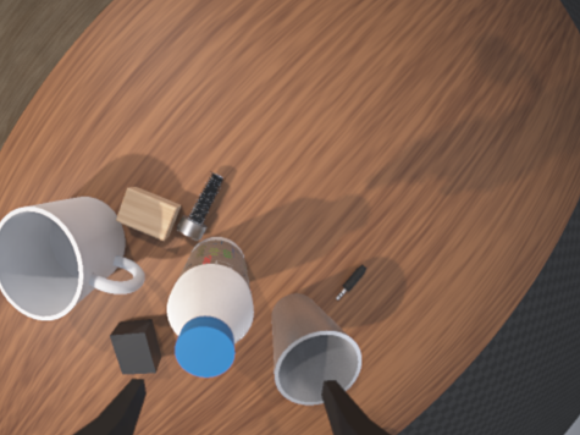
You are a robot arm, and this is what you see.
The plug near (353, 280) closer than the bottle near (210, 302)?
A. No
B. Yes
A. No

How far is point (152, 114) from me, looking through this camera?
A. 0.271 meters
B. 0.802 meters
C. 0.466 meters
A. 0.271 meters

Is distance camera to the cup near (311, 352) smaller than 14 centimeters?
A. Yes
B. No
B. No

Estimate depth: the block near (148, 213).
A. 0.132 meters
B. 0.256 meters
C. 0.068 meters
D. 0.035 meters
B. 0.256 meters

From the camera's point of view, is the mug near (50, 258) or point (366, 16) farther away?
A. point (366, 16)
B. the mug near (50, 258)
A. point (366, 16)

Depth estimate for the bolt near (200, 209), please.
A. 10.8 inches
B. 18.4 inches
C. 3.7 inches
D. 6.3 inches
A. 10.8 inches

